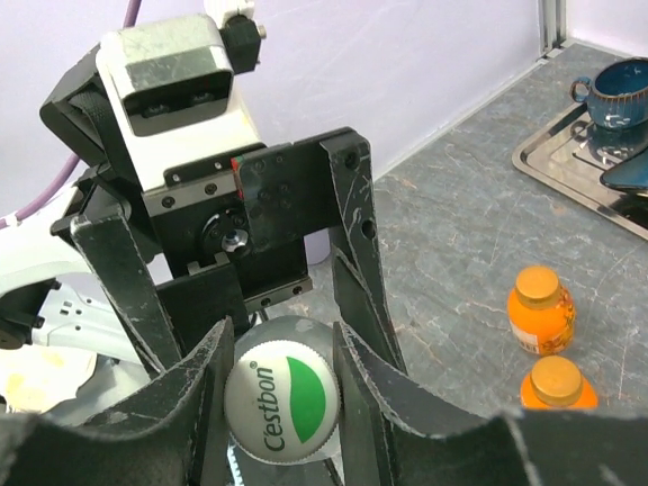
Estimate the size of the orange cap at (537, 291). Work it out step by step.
Actual span ~ 4.2 cm
Edge pixels: (537, 266), (537, 307)
Span in pixels = 307 - 266 = 41 px
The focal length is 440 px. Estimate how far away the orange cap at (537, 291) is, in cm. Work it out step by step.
Depth = focal length * actual span / span in pixels = 440 * 4.2 / 41 = 45.1 cm
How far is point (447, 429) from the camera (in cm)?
6.5
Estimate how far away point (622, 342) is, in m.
0.475
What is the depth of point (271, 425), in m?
0.115
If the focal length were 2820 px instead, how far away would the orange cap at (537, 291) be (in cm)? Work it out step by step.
Depth = focal length * actual span / span in pixels = 2820 * 4.2 / 41 = 288.9 cm
